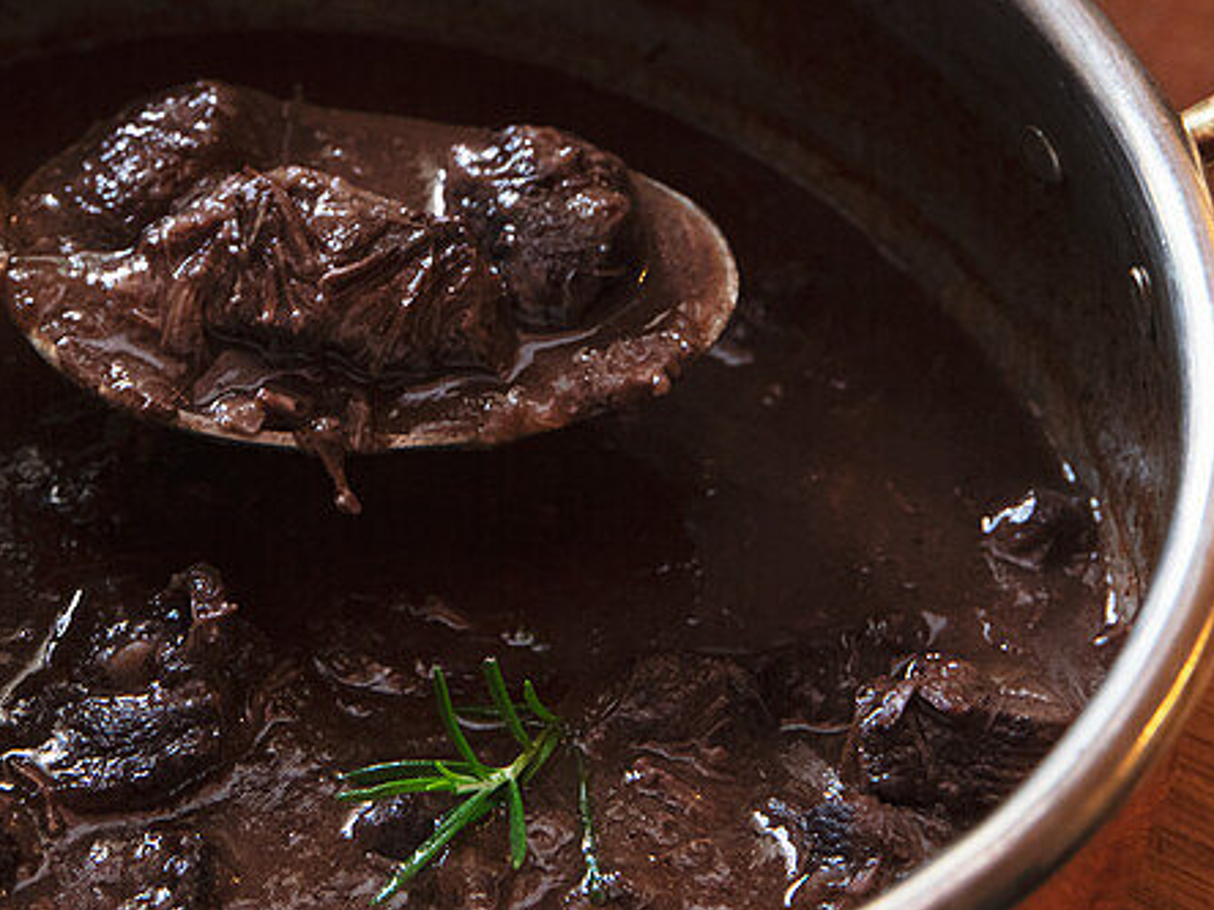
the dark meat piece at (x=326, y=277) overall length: 2 inches
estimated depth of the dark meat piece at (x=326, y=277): 25 inches
